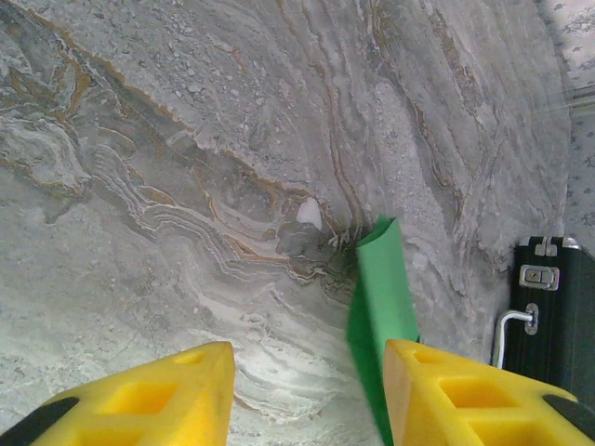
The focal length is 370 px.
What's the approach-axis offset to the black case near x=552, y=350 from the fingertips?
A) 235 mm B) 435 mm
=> A
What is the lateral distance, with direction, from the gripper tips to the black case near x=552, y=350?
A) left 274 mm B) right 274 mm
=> B
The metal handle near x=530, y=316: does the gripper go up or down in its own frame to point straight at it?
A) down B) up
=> A
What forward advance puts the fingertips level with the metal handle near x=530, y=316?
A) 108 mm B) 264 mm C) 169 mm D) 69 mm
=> B
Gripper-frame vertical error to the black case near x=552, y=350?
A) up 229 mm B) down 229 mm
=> B
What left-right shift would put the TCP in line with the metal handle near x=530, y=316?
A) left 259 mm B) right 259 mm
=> B
